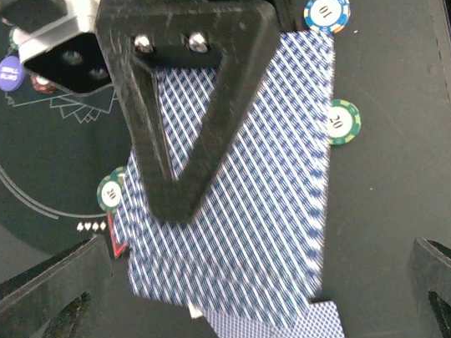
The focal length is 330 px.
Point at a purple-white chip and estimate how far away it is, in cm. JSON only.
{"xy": [10, 72], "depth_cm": 43.0}
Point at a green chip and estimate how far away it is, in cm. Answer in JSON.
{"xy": [344, 114], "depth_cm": 28.7}
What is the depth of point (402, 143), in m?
0.279
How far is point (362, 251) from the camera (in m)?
0.283
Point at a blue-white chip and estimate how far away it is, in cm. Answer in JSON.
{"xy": [327, 10], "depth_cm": 30.2}
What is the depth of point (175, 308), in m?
0.334
